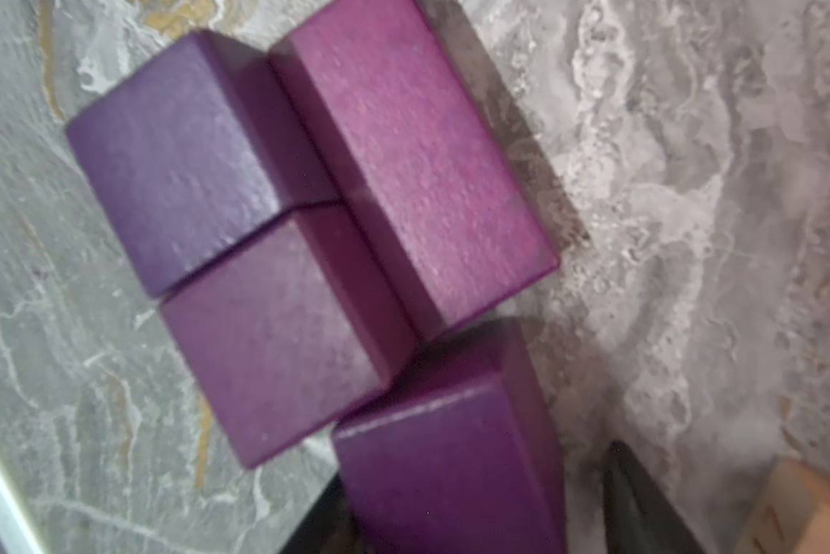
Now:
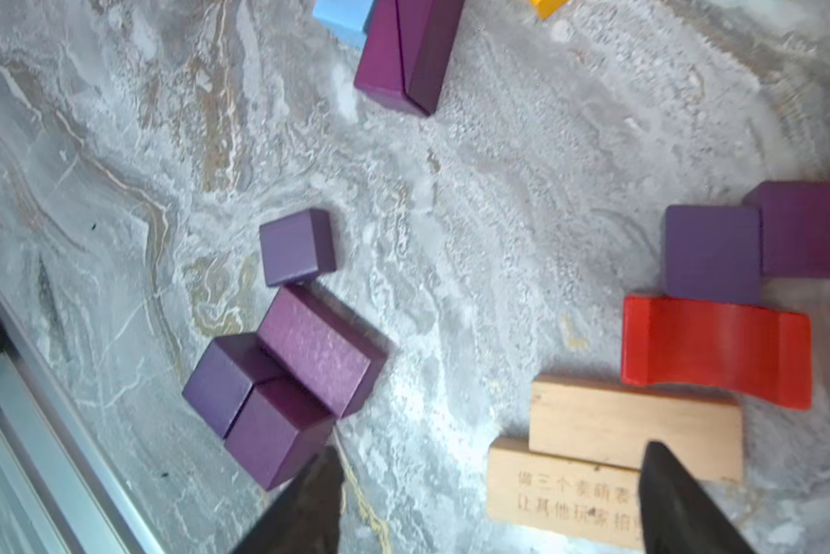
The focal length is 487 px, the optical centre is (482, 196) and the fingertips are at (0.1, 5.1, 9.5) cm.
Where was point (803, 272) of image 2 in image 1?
out of view
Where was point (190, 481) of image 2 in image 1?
[37, 290]
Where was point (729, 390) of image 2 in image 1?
out of view
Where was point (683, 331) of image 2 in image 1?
out of view
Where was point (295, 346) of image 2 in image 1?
[369, 126]
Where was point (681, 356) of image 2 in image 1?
out of view
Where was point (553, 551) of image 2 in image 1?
out of view
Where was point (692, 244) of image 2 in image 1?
out of view
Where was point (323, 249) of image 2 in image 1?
out of view
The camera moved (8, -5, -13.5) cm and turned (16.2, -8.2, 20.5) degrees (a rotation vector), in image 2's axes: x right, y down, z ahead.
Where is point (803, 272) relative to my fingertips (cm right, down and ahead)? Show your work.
Match in image 1: out of view, so can't triangulate
Estimated depth ≈ 15.6 cm
Right of the camera = (x - centre x) * depth / focal length = (803 - 482) * 15.6 / 487 = 10.3 cm
Down from the camera = (y - centre y) * depth / focal length = (272 - 196) * 15.6 / 487 = 2.4 cm
Offset = (right, down, depth) - fingertips = (10.3, 2.4, 15.6) - (0.1, 5.1, 9.5) = (10.2, -2.7, 6.1) cm
If I closed now, would that point be between the fingertips? no
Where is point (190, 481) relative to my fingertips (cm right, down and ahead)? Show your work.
Match in image 1: (37, 290)
Lens distortion: small, but non-square pixels can throw off triangulation
Estimated depth ≈ 24.8 cm
Right of the camera ≈ -14.9 cm
Down from the camera ≈ 13.6 cm
Offset = (right, down, depth) - fingertips = (-14.9, 13.6, 24.8) - (0.1, 5.1, 9.5) = (-15.0, 8.5, 15.3) cm
If I closed now, would that point be between the fingertips? no
